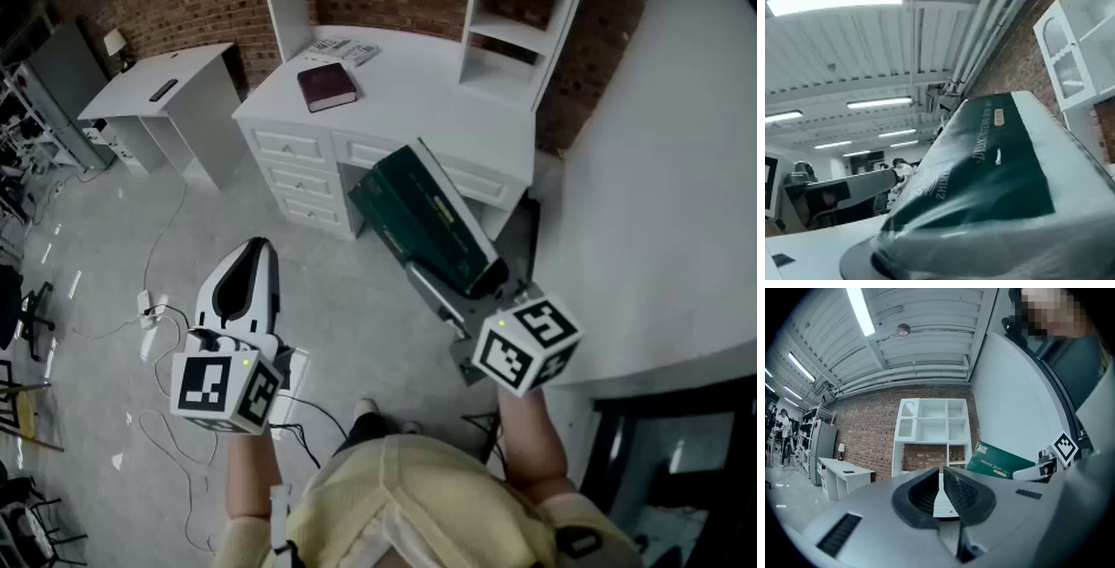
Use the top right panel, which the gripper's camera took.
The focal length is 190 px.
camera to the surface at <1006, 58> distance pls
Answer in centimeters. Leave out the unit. 216.7
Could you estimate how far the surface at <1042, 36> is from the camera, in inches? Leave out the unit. 40.4
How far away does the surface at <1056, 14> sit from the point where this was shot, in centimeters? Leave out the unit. 84.6
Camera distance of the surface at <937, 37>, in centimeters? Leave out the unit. 273.2
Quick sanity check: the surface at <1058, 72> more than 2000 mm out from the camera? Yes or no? no
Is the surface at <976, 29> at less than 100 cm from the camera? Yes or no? no
